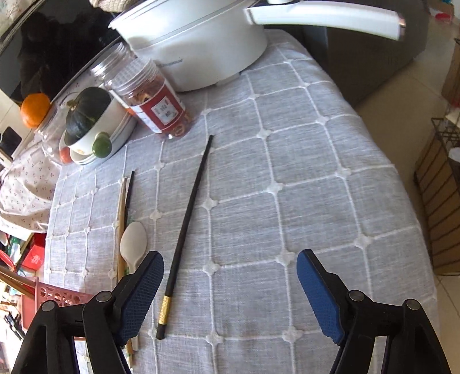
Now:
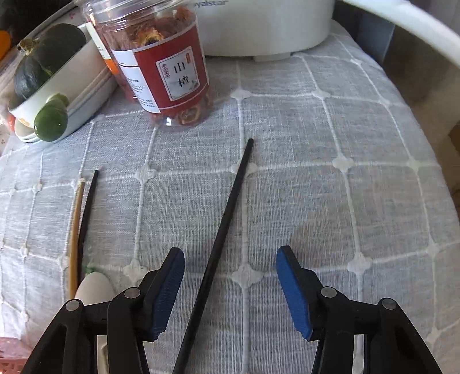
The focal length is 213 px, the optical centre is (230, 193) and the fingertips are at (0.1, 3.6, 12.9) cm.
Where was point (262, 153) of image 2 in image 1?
[217, 141]
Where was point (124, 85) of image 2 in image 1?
[140, 121]
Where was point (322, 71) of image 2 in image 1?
[258, 79]
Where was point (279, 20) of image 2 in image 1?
[218, 58]
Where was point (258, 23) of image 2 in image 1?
[206, 65]
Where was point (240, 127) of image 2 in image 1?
[206, 129]
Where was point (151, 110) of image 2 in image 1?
[157, 131]
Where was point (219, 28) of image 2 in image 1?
[184, 74]
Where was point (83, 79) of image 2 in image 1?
[115, 121]
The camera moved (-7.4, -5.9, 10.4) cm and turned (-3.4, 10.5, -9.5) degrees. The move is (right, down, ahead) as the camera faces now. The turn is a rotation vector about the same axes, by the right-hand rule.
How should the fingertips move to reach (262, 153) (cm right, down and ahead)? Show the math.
Match in image 1: (217, 141)
Lens distortion: small
With the camera's turn undone = (217, 141) rotated by (3.4, -10.5, 9.5) degrees = (187, 121)
Shift in x = 187 - 262 = -75 px
Pixels from centre = 187 - 230 = -43 px
Depth = (focal length × move right - pixels from centre × move ahead) / shift = (213 × (-7.4) - (-43) × 10.4) / (-75) = (-1576.2 - (-447.2)) / (-75) = -1129 / (-75) = 15.1 cm
Right of the camera = (x - centre x) × depth / focal length = (262 - 230) × 15.1 / 213 = 2.3 cm
Down from the camera = (y - centre y) × depth / focal length = (153 - 193) × 15.1 / 213 = -2.8 cm
Offset = (right, down, depth) - fingertips = (2.3, -2.8, 15.1) - (0.1, 3.6, 12.9) = (2.2, -6.4, 2.2) cm
Between the fingers? no
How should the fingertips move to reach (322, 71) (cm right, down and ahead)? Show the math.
Match in image 1: (258, 79)
Lens distortion: too large to triangulate
Depth by eye ≈ 17.5 cm
Right of the camera ≈ 9.3 cm
Down from the camera ≈ -12.4 cm
Offset = (right, down, depth) - fingertips = (9.3, -12.4, 17.5) - (0.1, 3.6, 12.9) = (9.2, -16.0, 4.6) cm
Between the fingers? no
